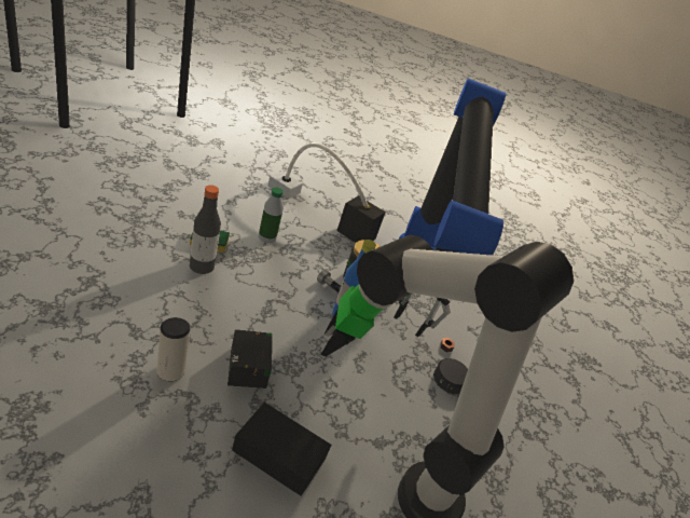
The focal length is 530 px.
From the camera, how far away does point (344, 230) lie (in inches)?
62.55

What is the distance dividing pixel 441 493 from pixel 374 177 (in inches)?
49.07

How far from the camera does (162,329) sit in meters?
0.99

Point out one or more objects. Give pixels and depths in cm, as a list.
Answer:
- box (250, 359): 107.4 cm
- bottle (206, 233): 124.1 cm
- can (173, 349): 100.0 cm

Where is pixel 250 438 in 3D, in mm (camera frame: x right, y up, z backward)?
(-167, -320, -951)

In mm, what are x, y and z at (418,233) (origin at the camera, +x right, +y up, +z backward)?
(219, 75, -1533)

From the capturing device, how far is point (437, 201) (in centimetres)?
148.3

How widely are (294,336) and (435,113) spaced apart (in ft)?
5.75

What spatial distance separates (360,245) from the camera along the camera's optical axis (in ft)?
4.55

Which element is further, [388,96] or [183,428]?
[388,96]

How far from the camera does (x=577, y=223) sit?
2.10 metres

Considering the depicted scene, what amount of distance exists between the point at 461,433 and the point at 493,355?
0.17m

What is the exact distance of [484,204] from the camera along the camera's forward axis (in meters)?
1.04

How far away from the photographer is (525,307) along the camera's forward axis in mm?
666

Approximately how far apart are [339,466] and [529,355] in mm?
657

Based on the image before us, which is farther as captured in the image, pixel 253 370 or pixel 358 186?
pixel 358 186

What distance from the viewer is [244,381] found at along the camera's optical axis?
1.08 meters

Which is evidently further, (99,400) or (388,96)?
(388,96)
